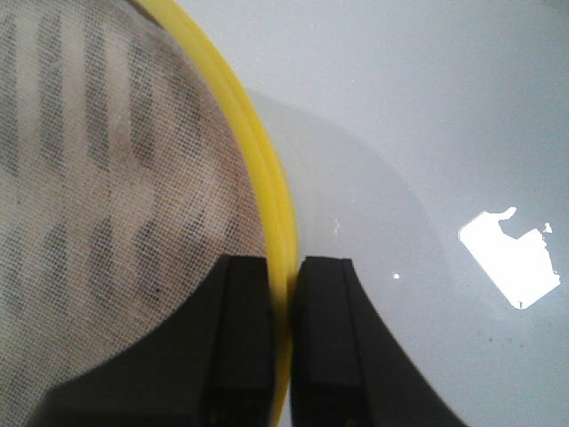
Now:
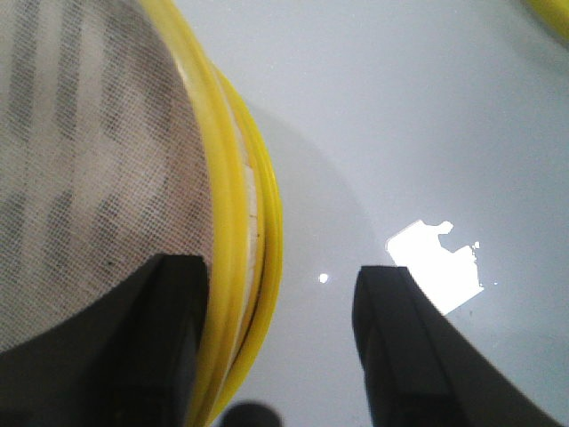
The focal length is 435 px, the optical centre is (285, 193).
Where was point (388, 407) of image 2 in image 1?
on the gripper
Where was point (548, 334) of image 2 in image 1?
out of view
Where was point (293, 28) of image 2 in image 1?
[311, 31]
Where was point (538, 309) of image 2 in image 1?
out of view
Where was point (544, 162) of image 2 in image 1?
out of view
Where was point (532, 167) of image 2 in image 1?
out of view
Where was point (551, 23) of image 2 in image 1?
out of view
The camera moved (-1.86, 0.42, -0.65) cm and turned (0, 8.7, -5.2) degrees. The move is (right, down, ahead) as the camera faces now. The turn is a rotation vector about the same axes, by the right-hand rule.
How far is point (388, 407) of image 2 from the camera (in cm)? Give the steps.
Same point in image 1: it moves with the camera, so can't triangulate
Depth ≈ 7.8 cm
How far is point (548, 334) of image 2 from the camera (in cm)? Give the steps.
Same point in image 1: out of view, so can't triangulate
Depth ≈ 24.7 cm
